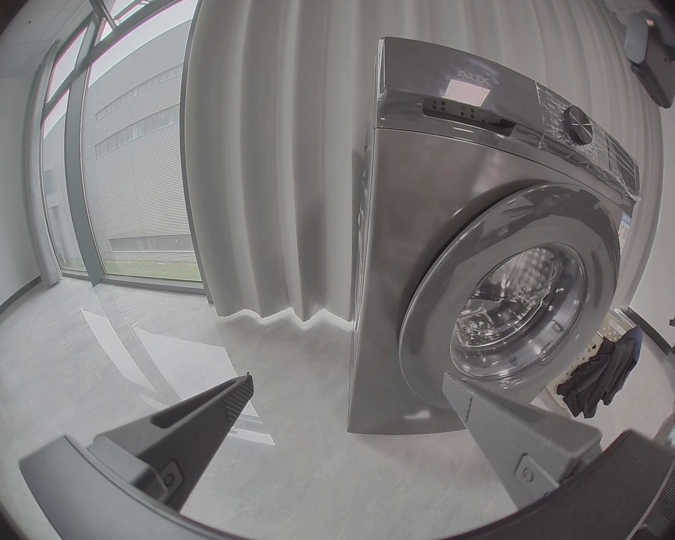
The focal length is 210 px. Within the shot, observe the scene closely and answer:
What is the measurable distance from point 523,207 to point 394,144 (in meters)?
0.18

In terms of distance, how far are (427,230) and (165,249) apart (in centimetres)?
148.9

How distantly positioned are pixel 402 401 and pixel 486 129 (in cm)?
51.1

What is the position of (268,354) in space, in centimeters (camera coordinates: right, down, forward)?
(-28.5, 34.7, 78.4)

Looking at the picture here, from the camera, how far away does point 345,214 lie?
0.73 meters

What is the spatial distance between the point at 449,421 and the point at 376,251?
548mm

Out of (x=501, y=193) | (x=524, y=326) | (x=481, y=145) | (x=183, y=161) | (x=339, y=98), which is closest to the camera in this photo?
(x=481, y=145)

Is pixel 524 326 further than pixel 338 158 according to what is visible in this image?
No

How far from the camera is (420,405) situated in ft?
1.32

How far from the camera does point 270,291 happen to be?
917 millimetres

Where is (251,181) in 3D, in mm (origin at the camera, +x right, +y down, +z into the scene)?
(-322, -333, 708)

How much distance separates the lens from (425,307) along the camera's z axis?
0.25m

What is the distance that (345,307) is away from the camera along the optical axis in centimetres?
91.5

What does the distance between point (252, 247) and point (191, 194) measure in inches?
13.35

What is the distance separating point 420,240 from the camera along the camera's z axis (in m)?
0.25

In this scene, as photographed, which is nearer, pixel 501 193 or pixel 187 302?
pixel 501 193

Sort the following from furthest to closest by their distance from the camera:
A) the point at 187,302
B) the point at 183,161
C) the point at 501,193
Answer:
the point at 187,302, the point at 183,161, the point at 501,193

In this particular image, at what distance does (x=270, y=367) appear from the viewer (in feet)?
2.38

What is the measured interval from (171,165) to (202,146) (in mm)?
391

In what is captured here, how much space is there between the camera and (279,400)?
1.971 ft

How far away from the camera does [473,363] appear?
0.37m

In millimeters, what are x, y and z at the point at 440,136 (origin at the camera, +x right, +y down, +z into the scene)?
(115, -152, 191)

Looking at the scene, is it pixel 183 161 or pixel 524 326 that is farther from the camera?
pixel 183 161
